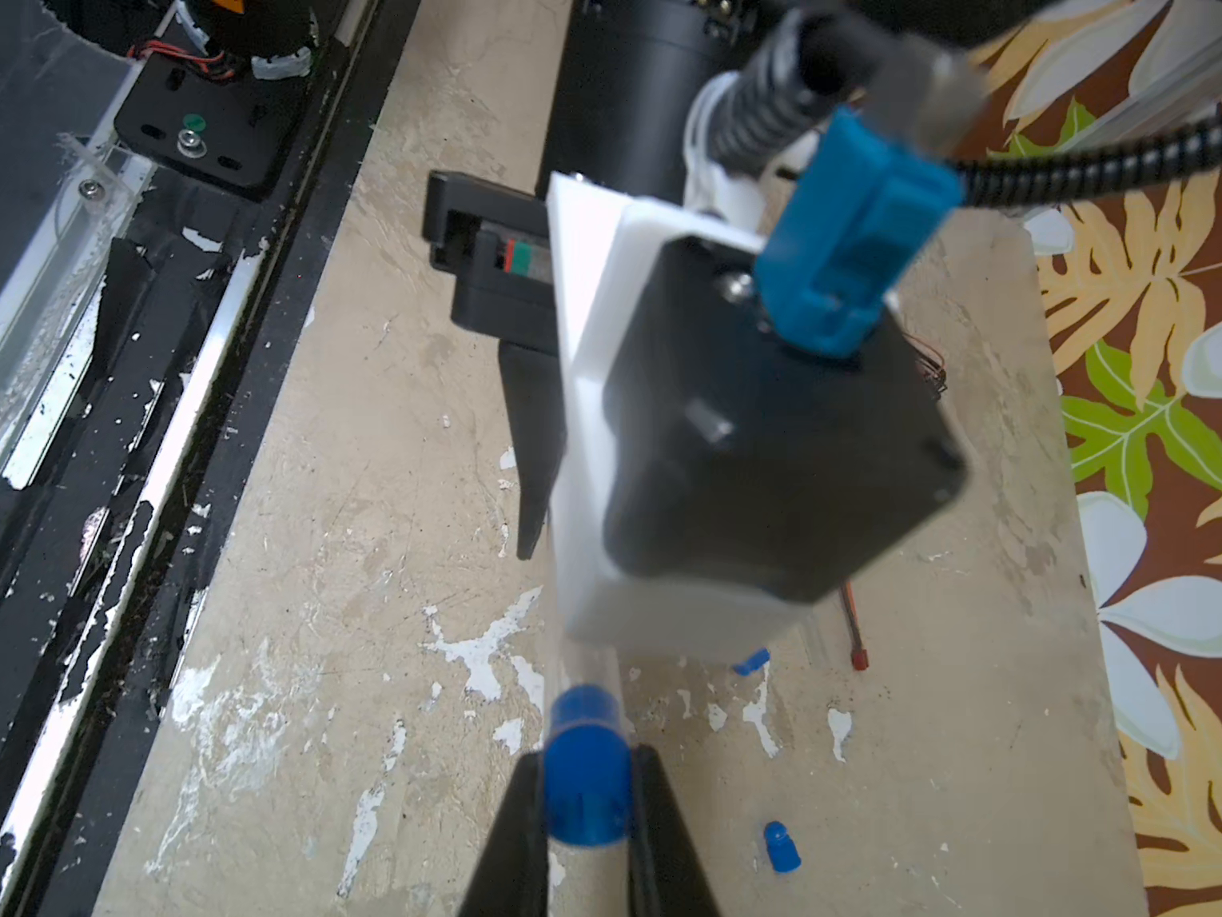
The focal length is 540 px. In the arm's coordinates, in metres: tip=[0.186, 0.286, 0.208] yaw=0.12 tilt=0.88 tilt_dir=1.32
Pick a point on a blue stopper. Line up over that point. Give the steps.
Blue stopper: at (587, 807)
Going straight down, the gripper lands at: (582, 784)
Gap right in the picture: about -0.004 m
Gap up in the picture: about -0.001 m
Picture right, in the arm's axes = (cos(yaw), sin(yaw)) = (cos(0.12), sin(0.12)) = (0.993, 0.120)
Picture up, in the arm's axes = (-sin(yaw), cos(yaw)) = (-0.120, 0.993)
Move = gap right * picture right + gap up * picture up = -0.004 * (0.993, 0.120) + (-0.001) * (-0.120, 0.993) = (-0.004, -0.001) m
Goal = tip + move = (0.186, 0.286) + (-0.004, -0.001) = (0.182, 0.285) m
Distance to move = sqrt((-0.004)^2 + (-0.001)^2) = 0.004 m
Already lined up (within 0.02 m)? 0.004 < 0.02, so yes
